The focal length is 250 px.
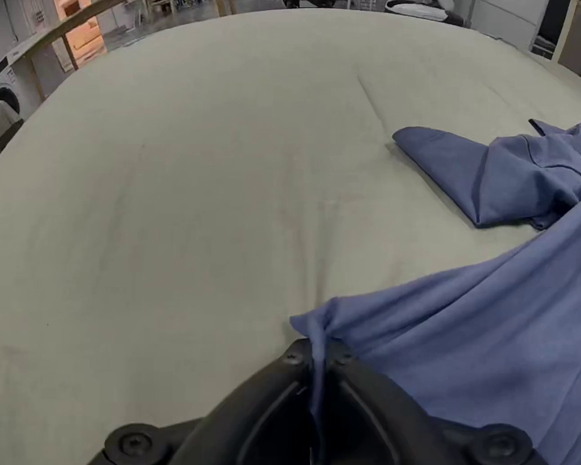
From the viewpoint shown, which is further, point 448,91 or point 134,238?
point 448,91

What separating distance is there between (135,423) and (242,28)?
0.664 meters

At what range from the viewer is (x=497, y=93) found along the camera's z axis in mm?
242

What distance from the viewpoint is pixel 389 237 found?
0.450 feet

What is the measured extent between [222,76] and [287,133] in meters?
0.173

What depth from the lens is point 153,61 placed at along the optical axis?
393 millimetres

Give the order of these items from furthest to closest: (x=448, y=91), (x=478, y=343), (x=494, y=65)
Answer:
1. (x=494, y=65)
2. (x=448, y=91)
3. (x=478, y=343)

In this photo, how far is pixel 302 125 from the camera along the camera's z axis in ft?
0.651

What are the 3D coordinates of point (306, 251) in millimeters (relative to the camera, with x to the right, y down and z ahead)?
(8, 10, 136)

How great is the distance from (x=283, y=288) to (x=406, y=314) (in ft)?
0.202

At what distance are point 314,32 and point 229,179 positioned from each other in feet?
1.339

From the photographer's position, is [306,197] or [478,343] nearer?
[478,343]

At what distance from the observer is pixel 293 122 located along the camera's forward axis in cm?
20.2

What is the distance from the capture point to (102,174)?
0.196 metres

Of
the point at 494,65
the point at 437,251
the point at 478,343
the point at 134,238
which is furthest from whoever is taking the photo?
the point at 494,65

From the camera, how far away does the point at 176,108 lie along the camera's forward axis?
0.244 meters

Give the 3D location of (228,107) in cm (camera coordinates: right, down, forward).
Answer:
(-6.2, -12.1, 22.7)

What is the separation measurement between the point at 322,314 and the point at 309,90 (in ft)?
0.723

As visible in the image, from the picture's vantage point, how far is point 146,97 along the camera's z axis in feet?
0.915

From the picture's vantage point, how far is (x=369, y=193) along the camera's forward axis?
5.87 inches

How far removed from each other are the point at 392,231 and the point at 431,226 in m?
0.024

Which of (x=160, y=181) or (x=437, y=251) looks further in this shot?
(x=160, y=181)

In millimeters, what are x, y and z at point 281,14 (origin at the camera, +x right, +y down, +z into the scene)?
(-43, -608, 543)
